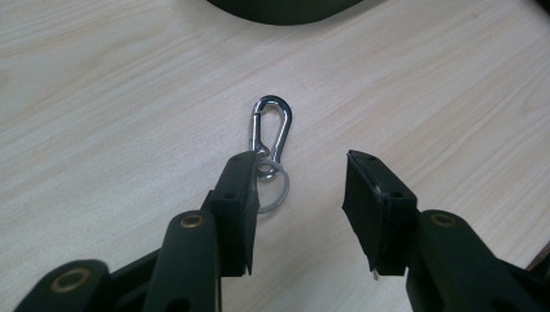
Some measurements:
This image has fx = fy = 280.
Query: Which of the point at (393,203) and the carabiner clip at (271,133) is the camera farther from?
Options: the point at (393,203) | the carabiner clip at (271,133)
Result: the carabiner clip at (271,133)
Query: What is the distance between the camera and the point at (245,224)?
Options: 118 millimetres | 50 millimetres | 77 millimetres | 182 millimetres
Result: 77 millimetres
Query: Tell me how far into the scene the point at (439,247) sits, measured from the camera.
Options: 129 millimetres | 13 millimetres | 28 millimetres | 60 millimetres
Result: 60 millimetres
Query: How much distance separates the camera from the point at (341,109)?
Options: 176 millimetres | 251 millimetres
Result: 176 millimetres
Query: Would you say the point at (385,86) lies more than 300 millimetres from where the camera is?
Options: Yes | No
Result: No
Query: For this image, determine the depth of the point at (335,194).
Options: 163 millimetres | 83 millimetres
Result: 163 millimetres
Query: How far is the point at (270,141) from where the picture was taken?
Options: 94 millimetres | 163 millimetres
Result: 163 millimetres
